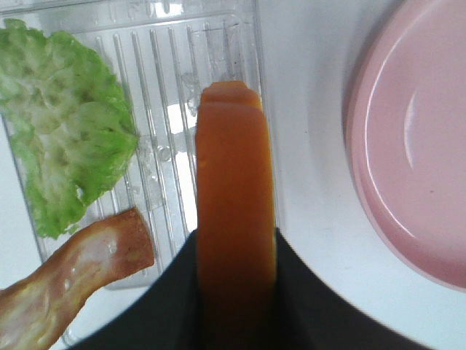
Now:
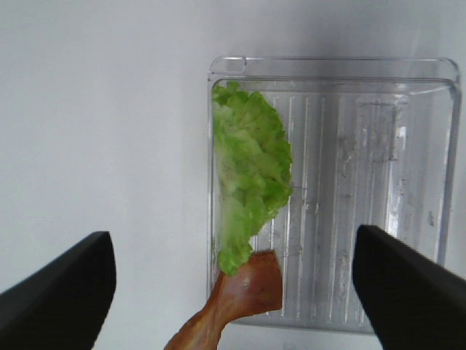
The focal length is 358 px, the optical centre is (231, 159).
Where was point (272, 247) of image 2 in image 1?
[133, 204]
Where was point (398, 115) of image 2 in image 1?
[231, 38]
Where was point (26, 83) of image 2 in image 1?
out of view
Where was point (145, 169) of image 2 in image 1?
out of view
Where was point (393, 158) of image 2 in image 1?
hidden
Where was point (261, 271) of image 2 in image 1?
[125, 230]
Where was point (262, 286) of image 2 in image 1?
[129, 246]
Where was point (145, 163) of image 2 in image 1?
out of view
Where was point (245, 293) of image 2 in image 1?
[112, 256]
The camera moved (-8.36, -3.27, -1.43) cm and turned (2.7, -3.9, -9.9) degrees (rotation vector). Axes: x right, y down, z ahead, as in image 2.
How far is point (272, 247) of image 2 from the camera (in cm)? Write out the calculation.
In image 1: (133, 204)
Lens distortion: small
With the camera's turn undone = (133, 204) rotated by (-2.7, 3.9, 9.9) degrees = (151, 205)
Shift in x = 151 - 272 = -121 px
Pixels from centre = 151 - 231 = -80 px
Depth = (focal length × move right - pixels from centre × move ahead) / shift = (358 × (-8.36) - (-80) × (-1.43)) / (-121) = (-2992.88 - 114.4) / (-121) = -3107.28 / (-121) = 25.7 cm
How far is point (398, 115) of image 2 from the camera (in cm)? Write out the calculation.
In image 1: (231, 38)
Lens distortion: small
With the camera's turn undone = (231, 38) rotated by (-2.7, 3.9, 9.9) degrees = (274, 60)
Shift in x = 274 - 398 = -124 px
Pixels from centre = 274 - 231 = 43 px
Depth = (focal length × move right - pixels from centre × move ahead) / shift = (358 × (-8.36) - 43 × (-1.43)) / (-124) = (-2992.88 - (-61.49)) / (-124) = -2931.39 / (-124) = 23.6 cm
